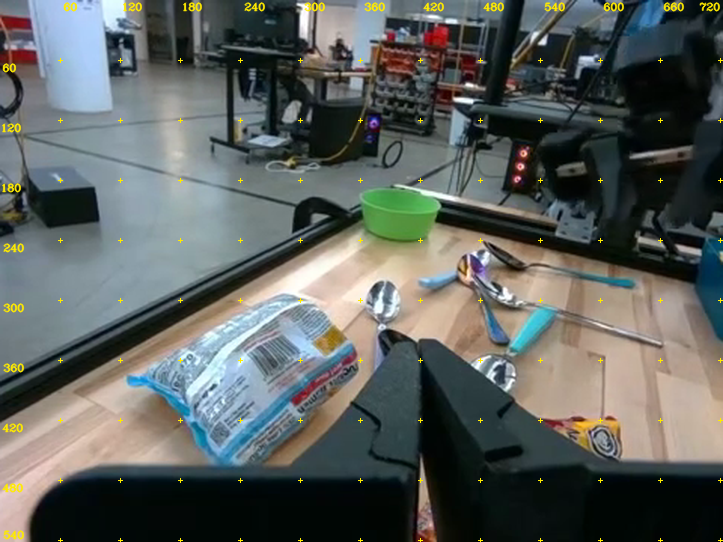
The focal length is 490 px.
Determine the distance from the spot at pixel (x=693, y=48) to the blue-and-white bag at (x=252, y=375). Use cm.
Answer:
36 centimetres
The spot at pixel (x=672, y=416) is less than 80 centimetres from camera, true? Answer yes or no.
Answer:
yes
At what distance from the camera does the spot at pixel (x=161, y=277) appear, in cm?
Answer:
231 centimetres
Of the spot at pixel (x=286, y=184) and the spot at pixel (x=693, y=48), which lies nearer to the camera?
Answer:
the spot at pixel (x=693, y=48)
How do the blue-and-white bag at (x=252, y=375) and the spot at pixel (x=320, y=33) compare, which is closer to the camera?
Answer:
the blue-and-white bag at (x=252, y=375)
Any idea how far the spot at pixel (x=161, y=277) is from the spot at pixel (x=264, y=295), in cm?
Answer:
199 centimetres
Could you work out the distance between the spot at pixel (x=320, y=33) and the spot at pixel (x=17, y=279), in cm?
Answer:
394 centimetres
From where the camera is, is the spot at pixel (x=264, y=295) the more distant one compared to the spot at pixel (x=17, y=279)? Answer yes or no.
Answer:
no
